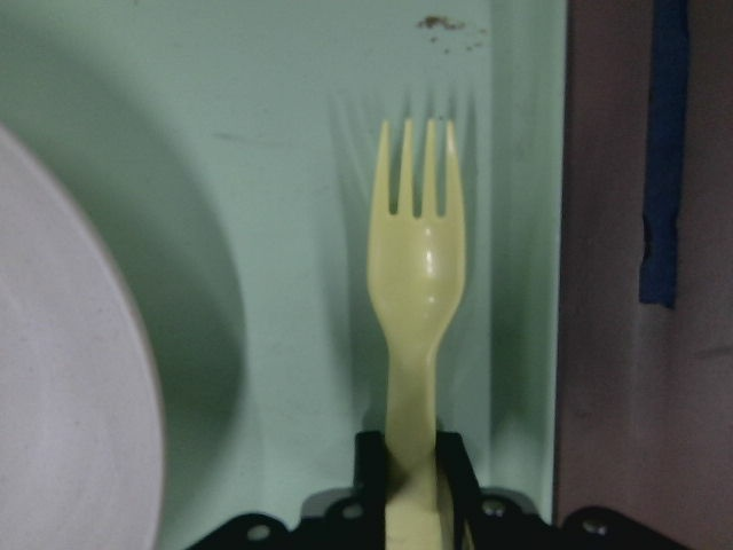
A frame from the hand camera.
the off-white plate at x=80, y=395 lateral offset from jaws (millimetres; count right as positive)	-92
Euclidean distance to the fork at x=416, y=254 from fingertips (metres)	0.067
